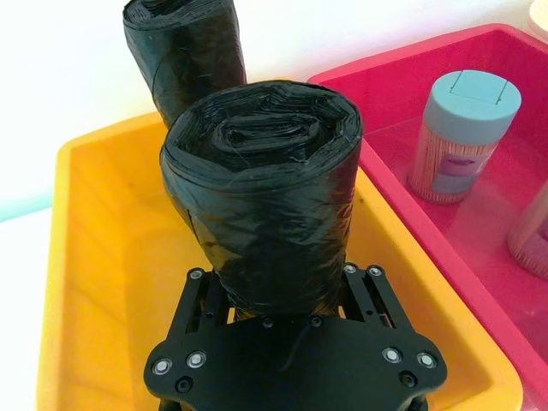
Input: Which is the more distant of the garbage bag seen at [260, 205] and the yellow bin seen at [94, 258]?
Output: the yellow bin
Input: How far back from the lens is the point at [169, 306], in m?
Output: 0.232m
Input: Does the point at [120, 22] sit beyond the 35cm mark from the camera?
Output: no
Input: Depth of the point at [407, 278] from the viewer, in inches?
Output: 6.3in
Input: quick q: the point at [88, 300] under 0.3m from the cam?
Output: yes
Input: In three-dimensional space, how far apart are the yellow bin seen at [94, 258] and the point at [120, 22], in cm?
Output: 15.6cm
